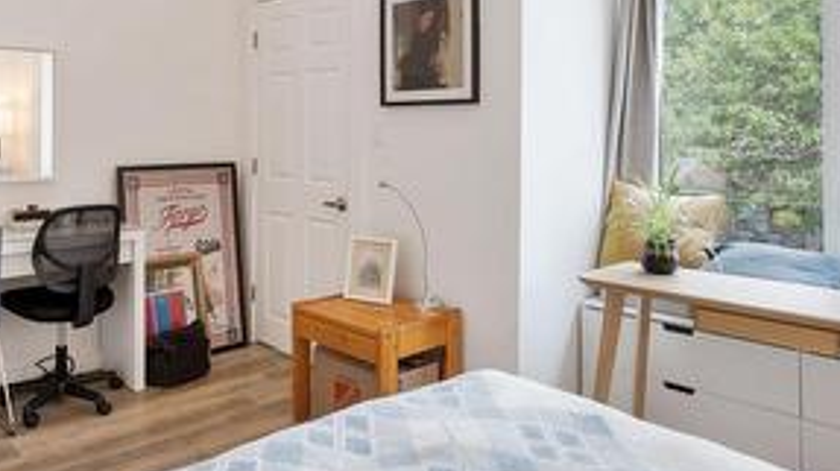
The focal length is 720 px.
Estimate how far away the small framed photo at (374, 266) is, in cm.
327.5
